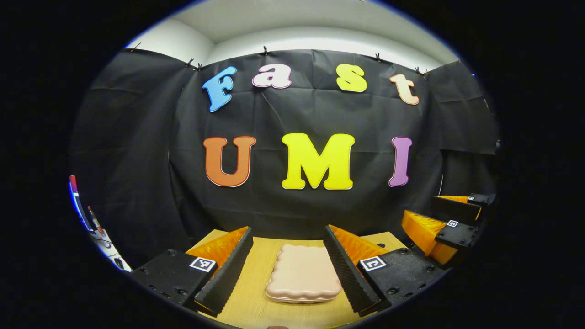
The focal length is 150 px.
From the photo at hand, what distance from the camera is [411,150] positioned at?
23.89 inches

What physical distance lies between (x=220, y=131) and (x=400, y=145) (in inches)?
37.90

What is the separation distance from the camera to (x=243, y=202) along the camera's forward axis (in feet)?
2.266

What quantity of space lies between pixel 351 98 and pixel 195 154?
91.8 centimetres

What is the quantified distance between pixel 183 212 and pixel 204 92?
2.813 ft

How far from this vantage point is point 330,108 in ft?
2.115

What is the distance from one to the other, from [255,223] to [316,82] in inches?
35.56

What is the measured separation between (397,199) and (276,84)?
3.214ft

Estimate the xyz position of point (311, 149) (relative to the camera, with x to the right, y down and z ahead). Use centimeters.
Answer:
(9.3, -8.6, 65.7)

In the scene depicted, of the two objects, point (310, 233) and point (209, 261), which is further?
point (310, 233)

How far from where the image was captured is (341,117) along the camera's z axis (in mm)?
643

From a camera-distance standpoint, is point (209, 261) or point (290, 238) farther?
point (290, 238)

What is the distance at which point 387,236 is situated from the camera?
617 mm

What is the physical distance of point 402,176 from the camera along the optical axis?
0.619m

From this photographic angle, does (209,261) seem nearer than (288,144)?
Yes

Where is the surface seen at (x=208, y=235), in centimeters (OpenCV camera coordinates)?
(-47.6, 44.9, 64.3)

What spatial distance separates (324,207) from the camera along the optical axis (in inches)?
26.13

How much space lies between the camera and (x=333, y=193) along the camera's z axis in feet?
2.160

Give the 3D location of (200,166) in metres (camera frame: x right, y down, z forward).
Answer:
(-0.505, 0.000, 0.689)

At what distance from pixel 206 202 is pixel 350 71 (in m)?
1.197

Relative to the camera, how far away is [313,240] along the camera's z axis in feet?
2.232
